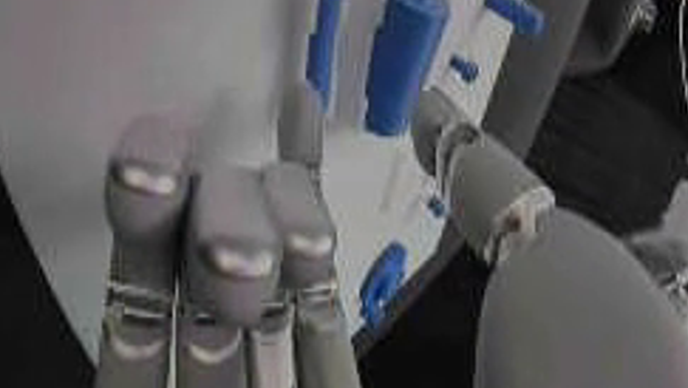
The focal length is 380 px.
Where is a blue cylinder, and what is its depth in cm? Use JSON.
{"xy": [414, 12], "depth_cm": 15.1}
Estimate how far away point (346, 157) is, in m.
0.229
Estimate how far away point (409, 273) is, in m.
0.489
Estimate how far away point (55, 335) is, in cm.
12.5
